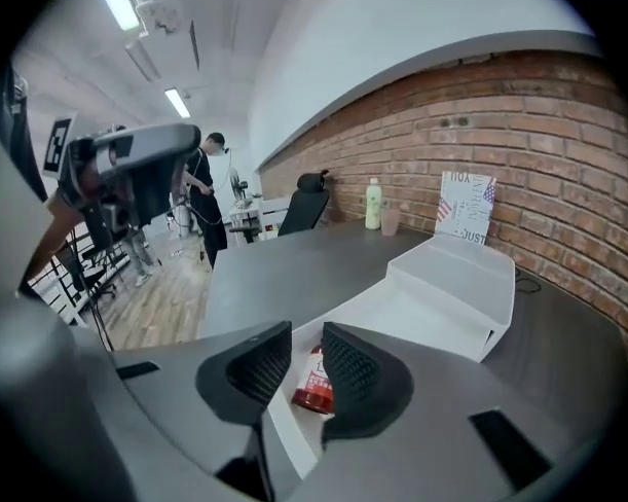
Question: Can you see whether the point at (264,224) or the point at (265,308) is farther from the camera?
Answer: The point at (264,224).

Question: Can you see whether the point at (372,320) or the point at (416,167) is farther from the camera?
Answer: The point at (416,167).

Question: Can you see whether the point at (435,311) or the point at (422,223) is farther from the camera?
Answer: The point at (422,223).

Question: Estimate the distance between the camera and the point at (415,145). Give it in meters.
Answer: 0.522 m.

